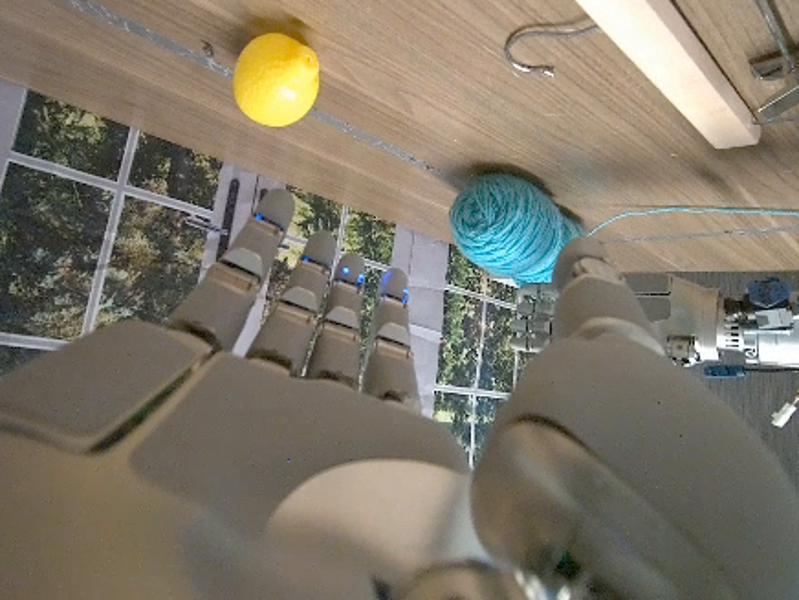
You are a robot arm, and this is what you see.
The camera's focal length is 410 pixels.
> To pick up the lemon, how wide is it across? (Unit: centimeters)
That'd be about 6.5 centimeters.
> Which of the lemon and the yarn near (512, 226) is at the front, depth-wise?
The lemon.
